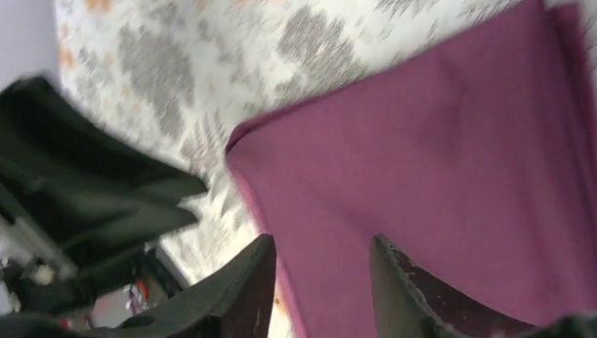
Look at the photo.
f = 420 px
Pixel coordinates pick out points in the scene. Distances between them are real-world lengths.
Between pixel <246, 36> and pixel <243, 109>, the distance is 5.4 centimetres.
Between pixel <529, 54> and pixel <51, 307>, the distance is 53.0 centimetres.
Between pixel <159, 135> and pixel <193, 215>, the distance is 21.5 centimetres.
